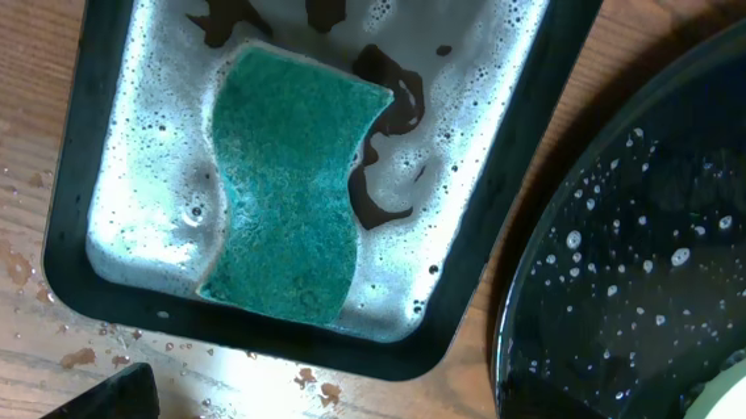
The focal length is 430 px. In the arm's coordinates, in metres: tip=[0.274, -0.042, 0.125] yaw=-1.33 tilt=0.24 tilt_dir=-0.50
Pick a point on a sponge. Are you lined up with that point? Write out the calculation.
Sponge: pixel (287, 184)
Where the gripper would land: (291, 248)
Offset right in the picture ≈ -0.001 m
Offset up in the picture ≈ 0.029 m
Picture right, in the arm's axes = (cos(yaw), sin(yaw)) = (cos(-1.33), sin(-1.33)) = (0.238, -0.971)
Picture up, in the arm's axes = (-sin(yaw), cos(yaw)) = (0.971, 0.238)
Move = offset right * picture right + offset up * picture up = -0.001 * (0.238, -0.971) + 0.029 * (0.971, 0.238) = (0.028, 0.008) m
Goal = tip + move = (0.274, -0.042) + (0.028, 0.008) = (0.302, -0.034) m
Distance to move = sqrt(0.028^2 + 0.008^2) = 0.029 m
Lined up (within 0.02 m)? 0.029 >= 0.02, so no
